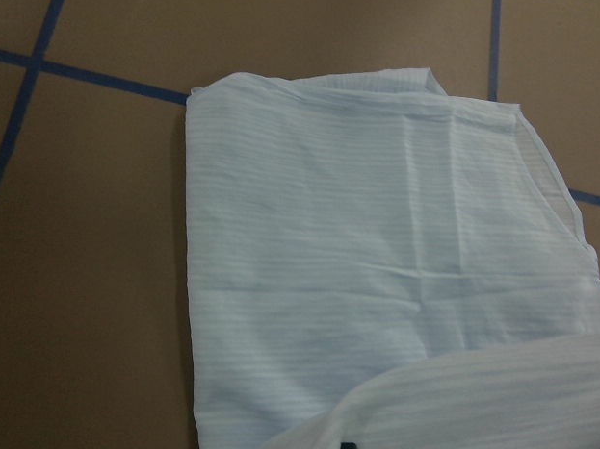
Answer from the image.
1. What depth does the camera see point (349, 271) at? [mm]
365 mm
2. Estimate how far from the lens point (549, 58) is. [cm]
45.6 cm
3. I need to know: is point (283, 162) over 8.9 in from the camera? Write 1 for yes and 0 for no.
1
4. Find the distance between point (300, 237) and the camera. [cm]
36.4 cm
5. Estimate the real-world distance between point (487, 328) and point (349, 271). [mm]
129 mm
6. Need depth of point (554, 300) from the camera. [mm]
395 mm
